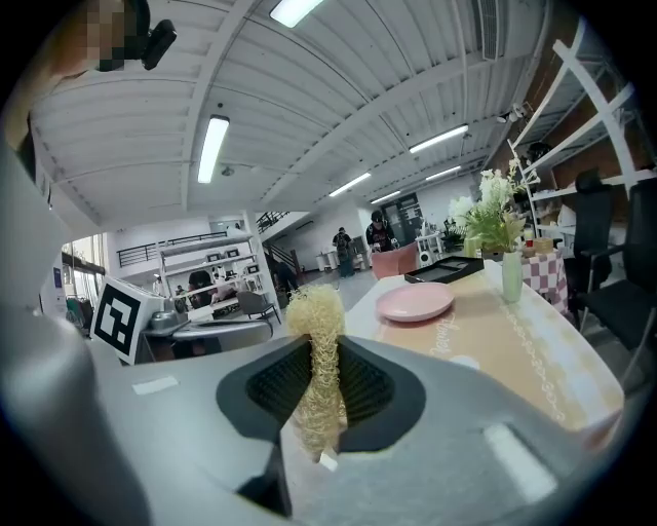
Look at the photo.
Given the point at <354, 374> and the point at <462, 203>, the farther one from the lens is the point at <462, 203>.
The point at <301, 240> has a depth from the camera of 5.45 meters.
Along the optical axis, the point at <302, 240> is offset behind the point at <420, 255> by 1.88 meters.
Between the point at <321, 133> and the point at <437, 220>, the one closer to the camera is the point at <321, 133>.
